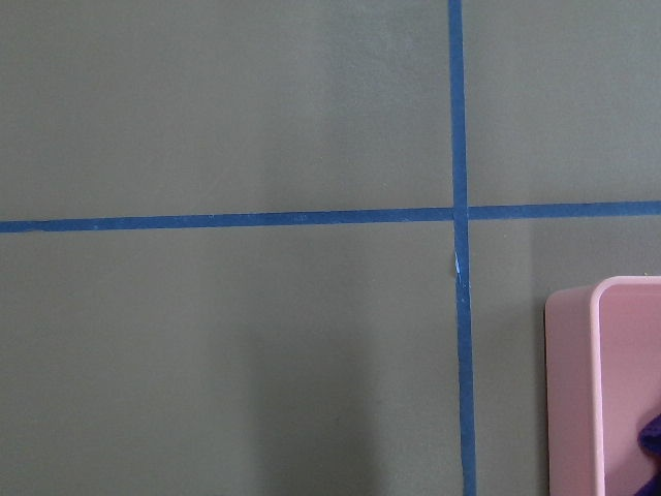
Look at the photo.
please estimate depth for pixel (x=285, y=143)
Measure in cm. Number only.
37.7
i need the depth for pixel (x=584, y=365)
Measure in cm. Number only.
25.9
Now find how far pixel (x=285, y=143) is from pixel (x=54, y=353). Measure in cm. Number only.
25.3
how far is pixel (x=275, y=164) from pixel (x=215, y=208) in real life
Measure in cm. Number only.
5.9
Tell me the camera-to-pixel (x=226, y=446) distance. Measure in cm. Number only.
36.5
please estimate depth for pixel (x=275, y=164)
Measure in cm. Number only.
37.7
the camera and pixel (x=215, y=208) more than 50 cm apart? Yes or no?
No
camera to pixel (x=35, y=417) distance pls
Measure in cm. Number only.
38.5
